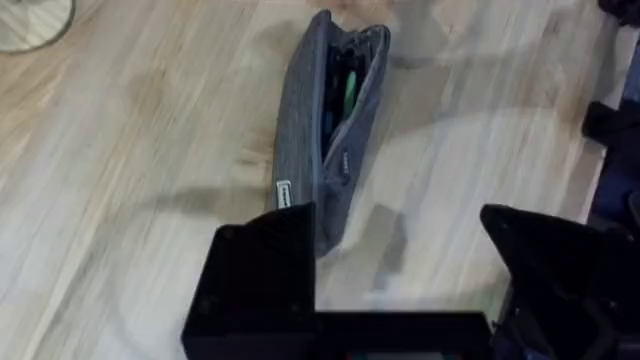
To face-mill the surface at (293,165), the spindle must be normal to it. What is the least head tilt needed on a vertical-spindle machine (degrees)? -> 63 deg
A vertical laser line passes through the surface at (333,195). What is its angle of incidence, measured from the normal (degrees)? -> 57 deg
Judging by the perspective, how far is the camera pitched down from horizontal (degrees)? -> 79 deg
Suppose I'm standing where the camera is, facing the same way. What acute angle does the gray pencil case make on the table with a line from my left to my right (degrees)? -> 80 deg
